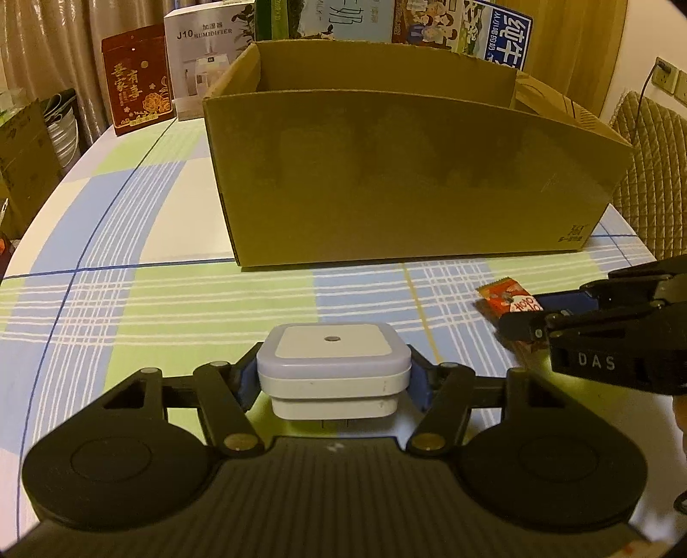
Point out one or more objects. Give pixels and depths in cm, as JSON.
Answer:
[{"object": "open cardboard box", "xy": [408, 180], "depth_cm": 18.3}, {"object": "white humidifier carton", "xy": [202, 56], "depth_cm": 35.2}, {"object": "plaid tablecloth", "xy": [129, 301], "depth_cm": 20.3}, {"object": "red gift box", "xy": [138, 77], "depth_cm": 34.9}, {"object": "white square night light", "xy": [333, 356], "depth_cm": 11.2}]

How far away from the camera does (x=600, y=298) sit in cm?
14.5

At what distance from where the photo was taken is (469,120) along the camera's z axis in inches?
6.02

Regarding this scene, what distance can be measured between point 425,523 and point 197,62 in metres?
0.51

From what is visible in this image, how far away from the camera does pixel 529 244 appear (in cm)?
24.1

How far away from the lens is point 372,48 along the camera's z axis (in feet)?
0.93

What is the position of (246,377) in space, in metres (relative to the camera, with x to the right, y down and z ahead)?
(-0.032, 0.037, 0.107)

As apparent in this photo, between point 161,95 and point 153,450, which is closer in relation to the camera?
point 153,450

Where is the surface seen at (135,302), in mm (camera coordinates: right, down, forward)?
(-147, 22, 202)

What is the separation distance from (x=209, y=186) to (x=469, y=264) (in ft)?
0.84

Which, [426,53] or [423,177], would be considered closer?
[423,177]

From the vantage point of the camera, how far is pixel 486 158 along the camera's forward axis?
17.3 cm

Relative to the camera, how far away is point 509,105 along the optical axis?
0.33 metres

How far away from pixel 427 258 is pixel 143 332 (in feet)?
0.71

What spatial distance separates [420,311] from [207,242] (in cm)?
17.3

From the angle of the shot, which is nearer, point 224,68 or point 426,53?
point 426,53

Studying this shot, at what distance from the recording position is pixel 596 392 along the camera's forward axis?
0.16 metres

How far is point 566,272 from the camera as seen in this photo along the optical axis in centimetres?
24.2
